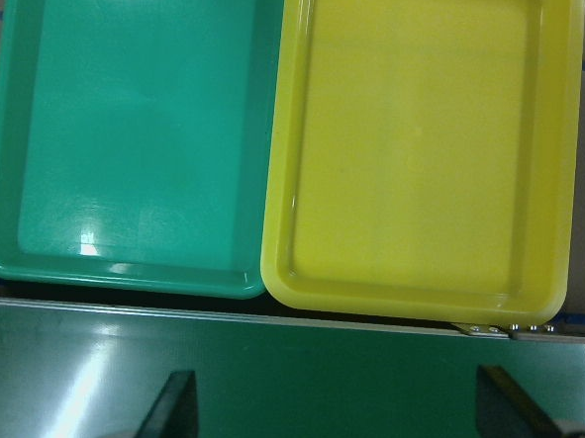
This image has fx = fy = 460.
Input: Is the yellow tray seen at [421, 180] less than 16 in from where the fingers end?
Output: Yes
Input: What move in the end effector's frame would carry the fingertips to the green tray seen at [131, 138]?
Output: Left by 6.4 in, up by 3.7 in, forward by 10.4 in
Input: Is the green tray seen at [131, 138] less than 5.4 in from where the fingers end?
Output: No
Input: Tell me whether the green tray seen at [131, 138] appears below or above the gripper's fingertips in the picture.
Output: Above
